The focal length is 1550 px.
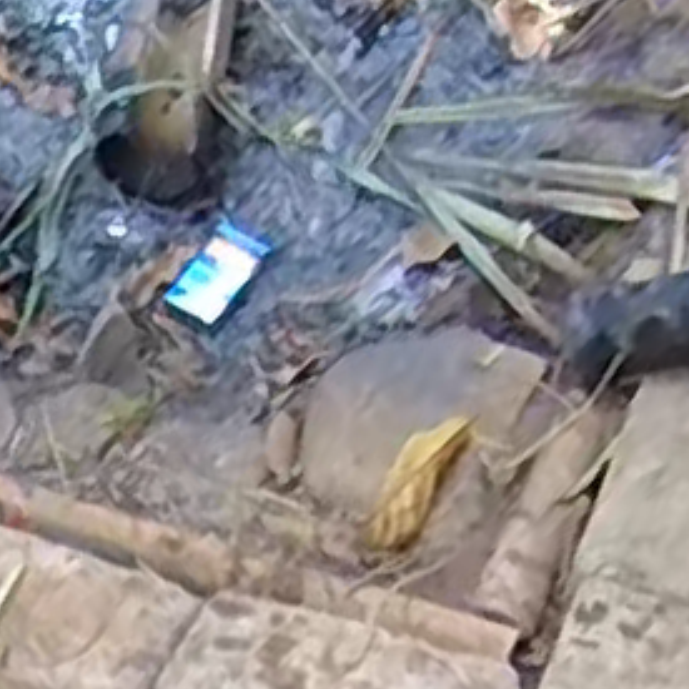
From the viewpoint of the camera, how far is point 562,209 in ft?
4.405

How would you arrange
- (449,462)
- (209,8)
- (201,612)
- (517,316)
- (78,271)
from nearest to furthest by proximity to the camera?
1. (201,612)
2. (449,462)
3. (517,316)
4. (78,271)
5. (209,8)

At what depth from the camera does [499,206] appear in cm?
140.4

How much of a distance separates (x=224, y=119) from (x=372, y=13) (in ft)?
0.990

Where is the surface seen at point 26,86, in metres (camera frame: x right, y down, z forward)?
(-0.326, -0.264, 1.561)

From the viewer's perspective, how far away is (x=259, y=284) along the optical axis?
1.432m

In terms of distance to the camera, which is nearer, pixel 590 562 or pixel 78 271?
pixel 590 562

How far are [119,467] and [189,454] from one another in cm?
5.4

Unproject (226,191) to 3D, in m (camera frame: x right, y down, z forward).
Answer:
(-0.112, -0.146, 1.472)

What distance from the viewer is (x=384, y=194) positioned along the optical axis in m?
1.469

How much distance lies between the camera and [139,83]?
1.458m

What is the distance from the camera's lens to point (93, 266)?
1.416m

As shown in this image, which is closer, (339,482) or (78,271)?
(339,482)

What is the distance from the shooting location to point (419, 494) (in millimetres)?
1067

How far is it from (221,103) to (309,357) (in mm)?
312

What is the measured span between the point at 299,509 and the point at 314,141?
0.507m

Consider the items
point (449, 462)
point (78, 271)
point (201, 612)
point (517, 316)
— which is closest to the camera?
point (201, 612)

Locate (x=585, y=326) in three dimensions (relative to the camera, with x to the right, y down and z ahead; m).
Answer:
(0.175, -0.013, 1.152)

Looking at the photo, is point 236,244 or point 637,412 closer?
point 637,412

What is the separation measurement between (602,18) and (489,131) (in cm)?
26.1

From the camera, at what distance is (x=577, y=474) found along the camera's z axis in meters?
1.108

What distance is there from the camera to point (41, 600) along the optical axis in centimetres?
100.7

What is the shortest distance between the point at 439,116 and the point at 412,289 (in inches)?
9.10
